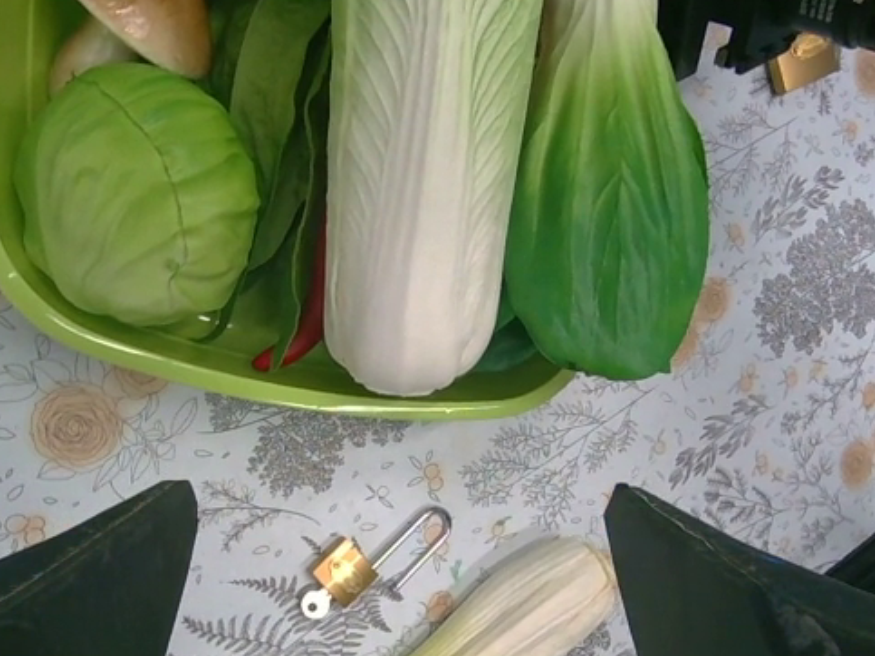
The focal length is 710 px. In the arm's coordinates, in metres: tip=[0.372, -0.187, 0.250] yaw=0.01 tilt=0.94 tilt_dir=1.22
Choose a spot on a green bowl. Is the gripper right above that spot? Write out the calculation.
Green bowl: pixel (26, 13)
Going straight down, the gripper lands at: (211, 441)
Offset right in the picture ~ -0.079 m
Offset up in the picture ~ 0.172 m
Picture right, in the arm's axes = (cos(yaw), sin(yaw)) = (cos(0.01), sin(0.01)) = (1.000, 0.010)
Picture up, in the arm's axes = (-sin(yaw), cos(yaw)) = (-0.010, 1.000)
Move = offset right * picture right + offset up * picture up = -0.079 * (1.000, 0.010) + 0.172 * (-0.010, 1.000) = (-0.081, 0.171) m
New position = tip + move = (0.372, -0.187) + (-0.081, 0.171) = (0.291, -0.016) m
Distance to move = sqrt((-0.081)**2 + 0.171**2) = 0.189 m
Lined up (within 0.02 m)? 0.189 >= 0.02, so no
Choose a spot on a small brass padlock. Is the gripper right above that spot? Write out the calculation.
Small brass padlock: pixel (343, 571)
Going straight down, the gripper lands at: (211, 441)
Offset right in the picture ~ 0.066 m
Offset up in the picture ~ -0.070 m
Picture right, in the arm's axes = (cos(yaw), sin(yaw)) = (cos(0.01), sin(0.01)) = (1.000, 0.010)
Picture up, in the arm's axes = (-sin(yaw), cos(yaw)) = (-0.010, 1.000)
Move = offset right * picture right + offset up * picture up = 0.066 * (1.000, 0.010) + (-0.070) * (-0.010, 1.000) = (0.067, -0.069) m
New position = tip + move = (0.372, -0.187) + (0.067, -0.069) = (0.439, -0.256) m
Distance to move = sqrt(0.067**2 + (-0.069)**2) = 0.096 m
Lined up (within 0.02 m)? 0.096 >= 0.02, so no
